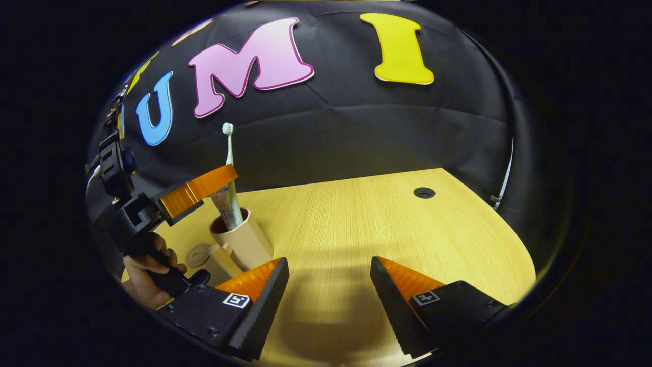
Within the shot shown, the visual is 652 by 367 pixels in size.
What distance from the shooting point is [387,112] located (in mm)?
357

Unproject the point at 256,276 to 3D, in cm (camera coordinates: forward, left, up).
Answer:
(10.0, 5.4, -7.7)

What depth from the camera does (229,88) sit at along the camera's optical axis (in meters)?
0.294

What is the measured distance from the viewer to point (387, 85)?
1.022 ft

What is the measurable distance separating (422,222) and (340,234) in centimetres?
15.6

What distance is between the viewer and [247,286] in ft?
0.276

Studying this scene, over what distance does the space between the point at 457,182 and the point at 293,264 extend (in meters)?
0.452

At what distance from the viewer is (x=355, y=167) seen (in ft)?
1.521

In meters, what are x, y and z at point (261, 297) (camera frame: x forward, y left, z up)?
(0.074, 0.041, -0.078)

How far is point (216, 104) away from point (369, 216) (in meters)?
0.507

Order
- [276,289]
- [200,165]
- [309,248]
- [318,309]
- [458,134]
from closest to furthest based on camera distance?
[276,289]
[318,309]
[309,248]
[458,134]
[200,165]

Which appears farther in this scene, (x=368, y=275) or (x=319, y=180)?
(x=319, y=180)

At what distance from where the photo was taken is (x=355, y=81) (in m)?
0.310

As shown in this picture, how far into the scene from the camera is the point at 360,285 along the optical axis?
181mm

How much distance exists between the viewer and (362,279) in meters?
0.190

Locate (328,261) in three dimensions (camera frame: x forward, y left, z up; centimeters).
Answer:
(23.2, -0.2, -12.9)

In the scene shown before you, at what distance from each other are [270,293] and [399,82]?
492 mm

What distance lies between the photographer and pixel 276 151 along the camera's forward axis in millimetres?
432

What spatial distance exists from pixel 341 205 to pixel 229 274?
0.279 m

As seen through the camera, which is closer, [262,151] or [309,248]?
[309,248]

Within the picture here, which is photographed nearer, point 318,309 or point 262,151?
point 318,309

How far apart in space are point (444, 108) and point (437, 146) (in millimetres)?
140

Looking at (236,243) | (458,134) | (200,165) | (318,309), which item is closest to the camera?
(318,309)
